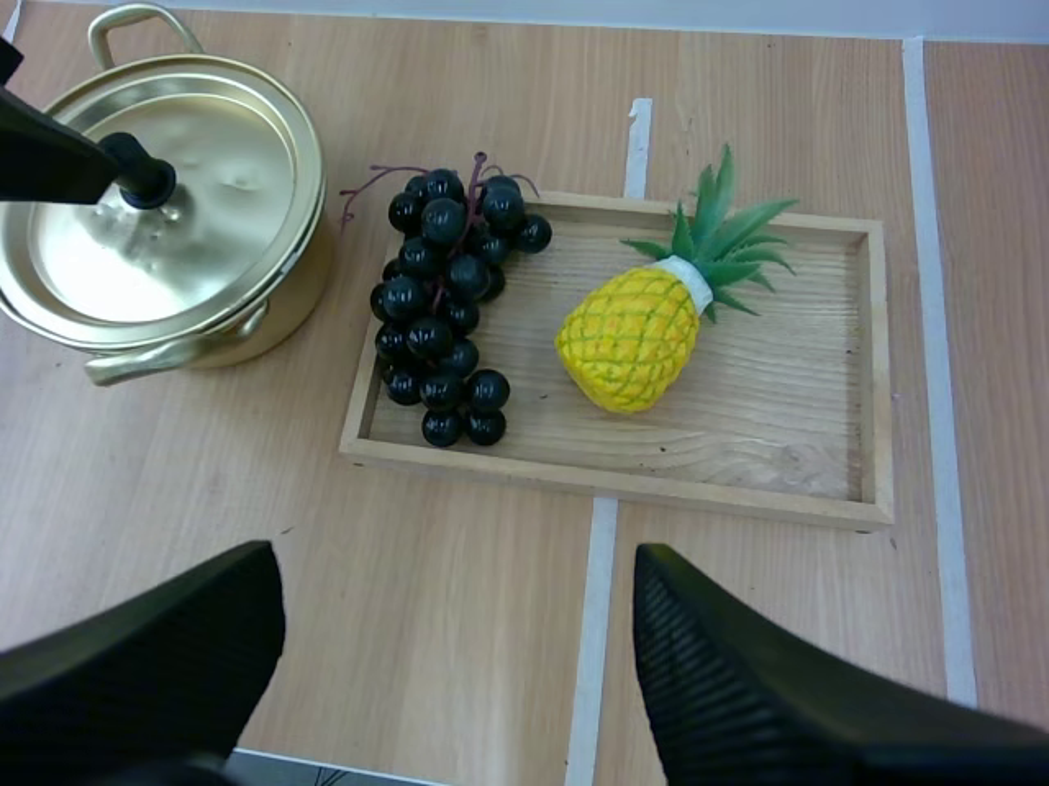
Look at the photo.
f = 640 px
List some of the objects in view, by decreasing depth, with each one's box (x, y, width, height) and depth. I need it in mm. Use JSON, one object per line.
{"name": "wooden tray", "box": [341, 193, 552, 338], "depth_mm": 318}
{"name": "black grape bunch", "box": [343, 152, 209, 295], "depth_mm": 312}
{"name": "gold metal pot", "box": [0, 3, 333, 382], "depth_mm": 297}
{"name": "yellow toy pineapple", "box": [556, 146, 239, 267], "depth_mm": 274}

